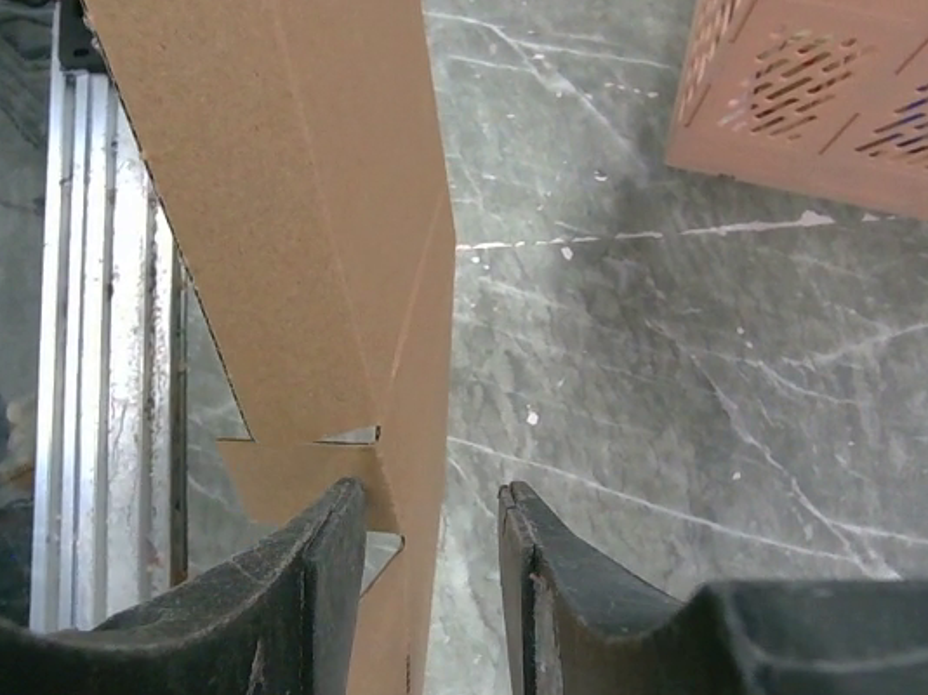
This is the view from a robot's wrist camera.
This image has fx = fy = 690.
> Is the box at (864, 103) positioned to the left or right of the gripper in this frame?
right
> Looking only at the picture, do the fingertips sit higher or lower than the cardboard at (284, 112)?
lower
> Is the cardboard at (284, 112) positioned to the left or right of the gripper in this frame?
left
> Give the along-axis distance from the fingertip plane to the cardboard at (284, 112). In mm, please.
29
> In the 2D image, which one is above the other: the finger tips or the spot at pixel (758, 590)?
the finger tips
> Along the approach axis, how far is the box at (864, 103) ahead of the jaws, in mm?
268
